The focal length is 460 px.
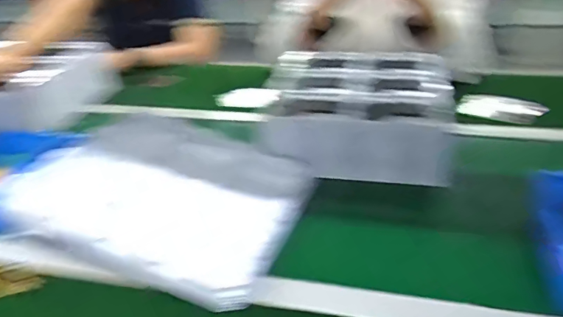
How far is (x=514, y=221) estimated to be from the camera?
0.57 m

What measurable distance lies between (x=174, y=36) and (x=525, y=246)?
108.8 centimetres

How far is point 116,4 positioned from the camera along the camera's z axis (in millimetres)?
1305

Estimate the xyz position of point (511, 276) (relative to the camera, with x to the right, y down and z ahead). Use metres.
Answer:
(0.295, 0.152, 0.589)

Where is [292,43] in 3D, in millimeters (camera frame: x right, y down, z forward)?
(27, -271, 1082)

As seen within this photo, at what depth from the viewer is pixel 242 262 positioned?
0.57 meters

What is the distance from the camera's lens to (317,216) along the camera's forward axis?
0.74 meters

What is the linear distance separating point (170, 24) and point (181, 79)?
211 millimetres

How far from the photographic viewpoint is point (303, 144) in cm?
72.8

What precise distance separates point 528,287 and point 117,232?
52.5 centimetres

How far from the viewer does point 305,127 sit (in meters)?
0.71

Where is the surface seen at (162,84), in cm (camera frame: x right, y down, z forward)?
(-30.7, -19.1, 117.7)

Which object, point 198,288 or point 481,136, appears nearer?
point 198,288

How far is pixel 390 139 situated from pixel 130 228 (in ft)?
1.28

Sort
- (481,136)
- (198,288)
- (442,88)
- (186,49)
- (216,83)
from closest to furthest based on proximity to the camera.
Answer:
1. (198,288)
2. (442,88)
3. (481,136)
4. (216,83)
5. (186,49)

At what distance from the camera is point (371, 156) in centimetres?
70.4

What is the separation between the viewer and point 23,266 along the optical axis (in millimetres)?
563

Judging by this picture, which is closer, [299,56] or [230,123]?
[230,123]

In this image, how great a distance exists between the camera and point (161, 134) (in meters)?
0.70

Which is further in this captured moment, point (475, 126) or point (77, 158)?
point (475, 126)

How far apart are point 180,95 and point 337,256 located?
1.971ft

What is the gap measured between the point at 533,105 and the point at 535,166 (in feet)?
0.85

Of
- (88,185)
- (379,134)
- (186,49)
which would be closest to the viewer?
(88,185)
